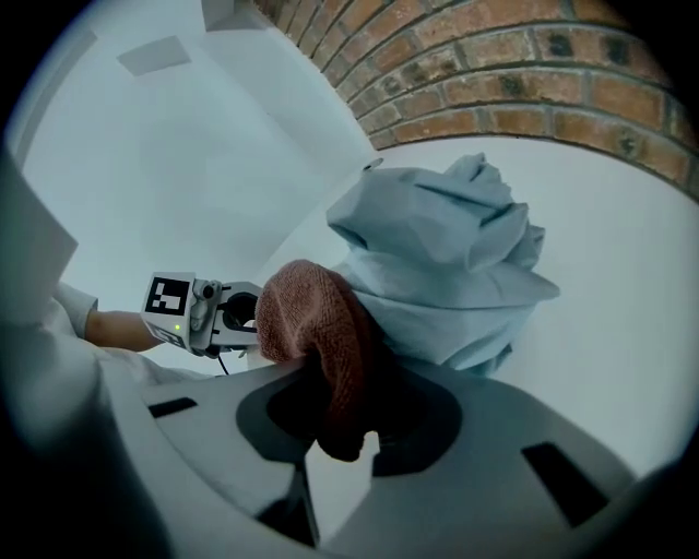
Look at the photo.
distance to point (258, 275) minus distance to point (406, 366):
41 centimeters
distance to point (282, 173) minus distance to point (326, 309):
35 centimeters
distance to point (286, 246) minus distance to the reddish-brown cloth at (318, 329):
38 centimeters
camera range to point (455, 133):
25 centimeters
